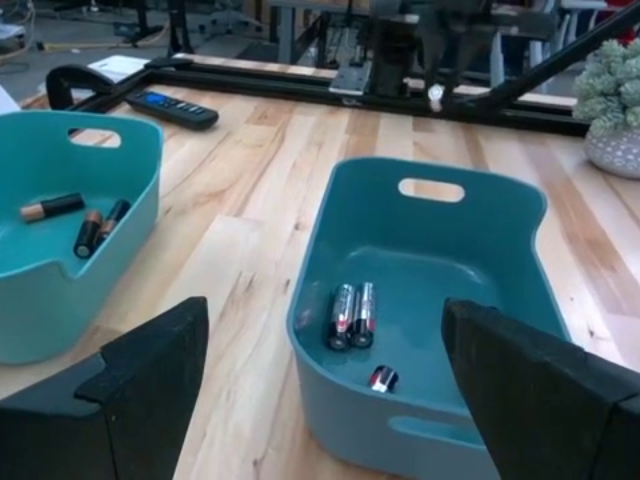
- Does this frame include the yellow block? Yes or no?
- No.
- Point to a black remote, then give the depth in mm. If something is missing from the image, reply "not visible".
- (x=171, y=110), 539 millimeters
